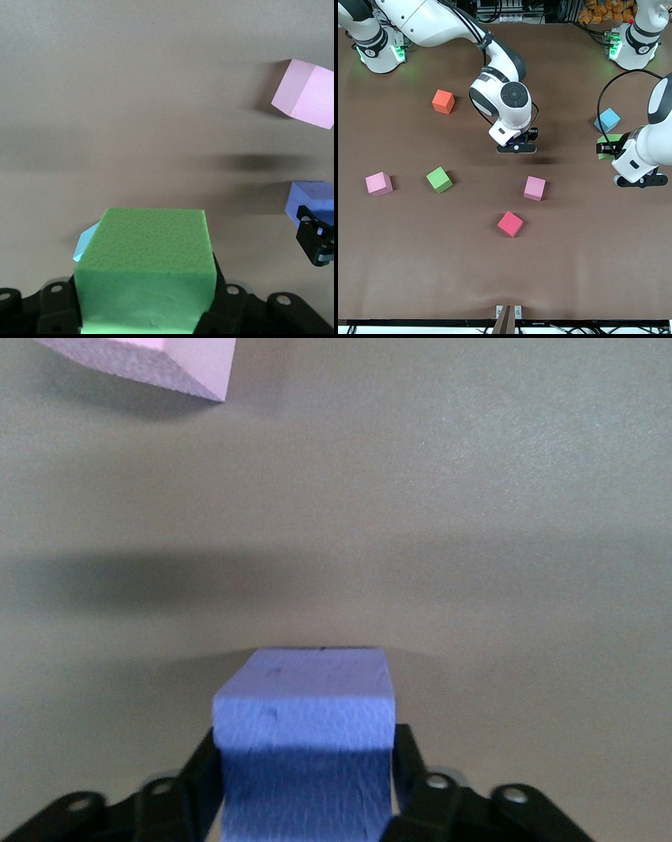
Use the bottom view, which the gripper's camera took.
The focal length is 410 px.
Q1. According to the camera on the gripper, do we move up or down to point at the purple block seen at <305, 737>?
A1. Up.

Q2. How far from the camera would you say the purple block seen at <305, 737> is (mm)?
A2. 126 mm.

